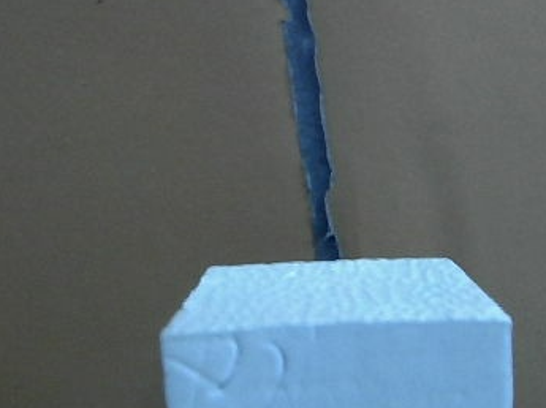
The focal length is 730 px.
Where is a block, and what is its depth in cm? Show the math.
Position in the image: (347, 374)
Edges: (165, 374), (511, 374)
Size in pixels = 511 − 165 = 346 px
Real size ≈ 4.4 cm
Depth = focal length × real size / size in pixels = 730 × 4.4 / 346 = 9.3 cm
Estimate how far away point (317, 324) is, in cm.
9.3
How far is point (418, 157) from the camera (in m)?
0.226
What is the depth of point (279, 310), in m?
0.098
